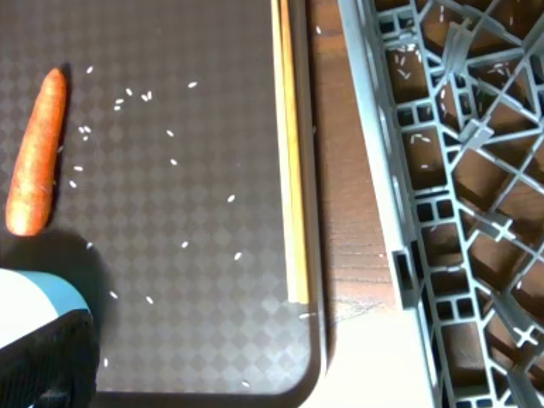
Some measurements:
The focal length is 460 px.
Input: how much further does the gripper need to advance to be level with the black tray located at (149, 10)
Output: 0.320 m
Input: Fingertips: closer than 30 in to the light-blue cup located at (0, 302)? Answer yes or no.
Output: Yes
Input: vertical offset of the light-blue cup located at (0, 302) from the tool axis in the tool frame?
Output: Down: 0.152 m
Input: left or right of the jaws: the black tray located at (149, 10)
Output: Left
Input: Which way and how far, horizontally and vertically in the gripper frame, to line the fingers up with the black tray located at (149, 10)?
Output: Left: 0.155 m and up: 0.041 m
